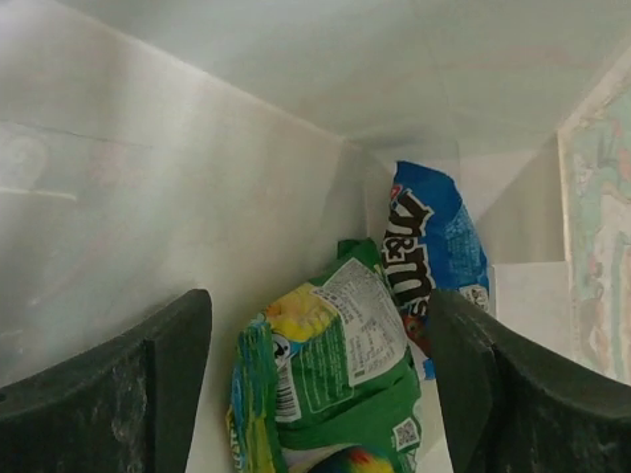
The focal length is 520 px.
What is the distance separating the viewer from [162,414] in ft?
0.352

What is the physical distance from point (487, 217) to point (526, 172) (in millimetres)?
33

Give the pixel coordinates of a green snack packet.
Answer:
(333, 403)

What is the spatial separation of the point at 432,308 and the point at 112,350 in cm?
8.2

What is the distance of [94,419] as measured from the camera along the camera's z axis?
78 mm

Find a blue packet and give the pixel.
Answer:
[436, 244]

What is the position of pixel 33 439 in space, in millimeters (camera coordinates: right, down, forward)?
(-33, 24, 63)

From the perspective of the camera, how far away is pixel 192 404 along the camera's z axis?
0.130m

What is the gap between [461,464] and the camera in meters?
0.112

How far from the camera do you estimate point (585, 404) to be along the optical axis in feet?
0.211

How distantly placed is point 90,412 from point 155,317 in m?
0.045

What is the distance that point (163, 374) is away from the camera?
0.108 metres

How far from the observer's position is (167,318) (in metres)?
0.118

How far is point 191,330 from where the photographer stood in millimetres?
128

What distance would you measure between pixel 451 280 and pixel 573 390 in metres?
0.212

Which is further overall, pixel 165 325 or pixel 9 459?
pixel 165 325

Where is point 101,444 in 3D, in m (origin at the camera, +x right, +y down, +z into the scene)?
(-0.032, 0.031, 0.080)
